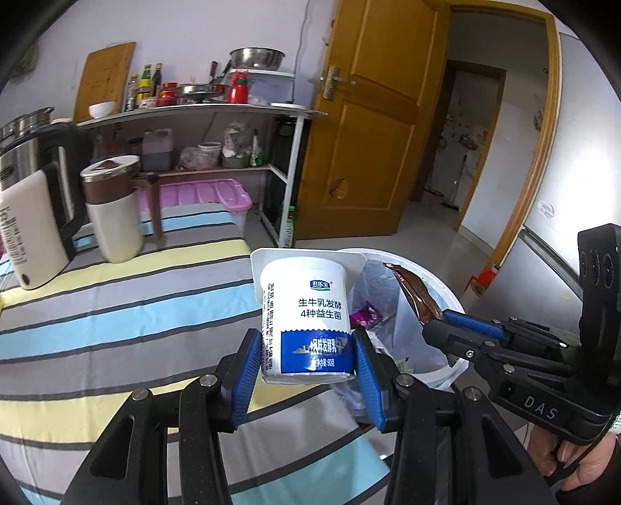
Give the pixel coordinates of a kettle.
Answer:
[35,202]

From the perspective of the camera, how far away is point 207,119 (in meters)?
1.012

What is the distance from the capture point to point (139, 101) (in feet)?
2.296

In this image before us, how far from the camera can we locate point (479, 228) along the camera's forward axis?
1996 millimetres

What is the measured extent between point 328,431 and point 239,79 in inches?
40.50

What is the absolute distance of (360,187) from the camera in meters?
1.320

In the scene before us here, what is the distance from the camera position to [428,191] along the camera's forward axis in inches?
109.20

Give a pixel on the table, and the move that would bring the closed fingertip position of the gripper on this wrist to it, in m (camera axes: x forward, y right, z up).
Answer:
(117, 303), offset (0.081, -0.222, -0.003)

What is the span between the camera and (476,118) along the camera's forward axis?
2212 mm

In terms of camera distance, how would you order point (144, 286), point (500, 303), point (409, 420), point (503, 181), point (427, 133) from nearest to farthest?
1. point (409, 420)
2. point (144, 286)
3. point (500, 303)
4. point (427, 133)
5. point (503, 181)

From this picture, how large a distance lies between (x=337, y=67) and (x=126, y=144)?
1.071m

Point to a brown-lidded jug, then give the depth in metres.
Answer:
(115, 210), 0.218 metres

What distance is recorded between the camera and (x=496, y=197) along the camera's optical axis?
1718 mm

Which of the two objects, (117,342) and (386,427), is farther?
(117,342)

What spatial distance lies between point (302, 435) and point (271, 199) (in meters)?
1.310

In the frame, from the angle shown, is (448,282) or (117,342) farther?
(448,282)

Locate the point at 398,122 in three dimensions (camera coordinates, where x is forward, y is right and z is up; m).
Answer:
(1.112, 0.526, 0.862)

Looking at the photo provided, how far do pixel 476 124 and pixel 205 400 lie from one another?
13.162ft

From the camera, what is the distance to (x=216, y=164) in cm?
106.2

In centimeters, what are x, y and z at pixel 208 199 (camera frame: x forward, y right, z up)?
(89.7, -40.9, 29.5)
